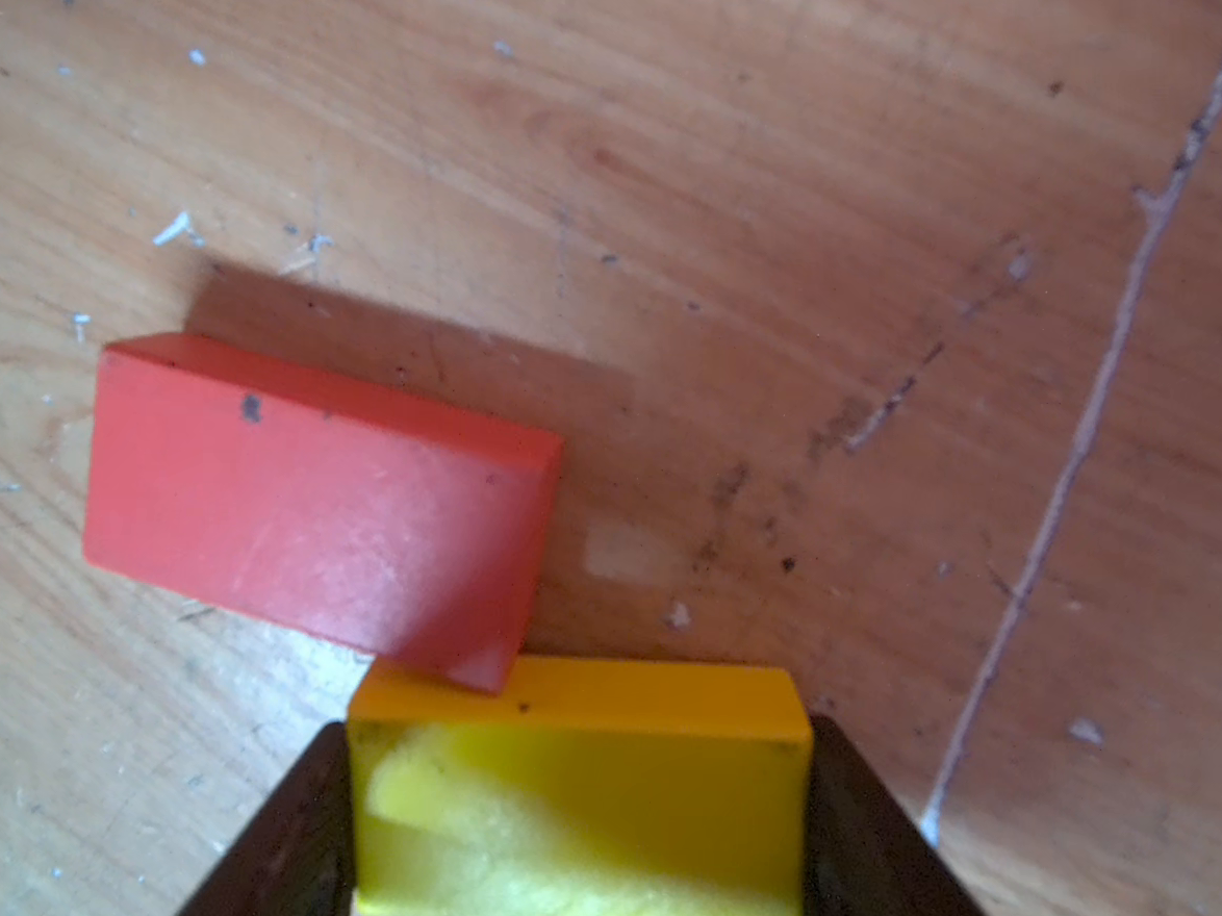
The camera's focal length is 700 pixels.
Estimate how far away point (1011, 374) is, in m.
0.091
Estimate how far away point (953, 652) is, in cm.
9.6
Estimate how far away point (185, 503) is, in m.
0.093
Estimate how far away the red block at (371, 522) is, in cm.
9.4
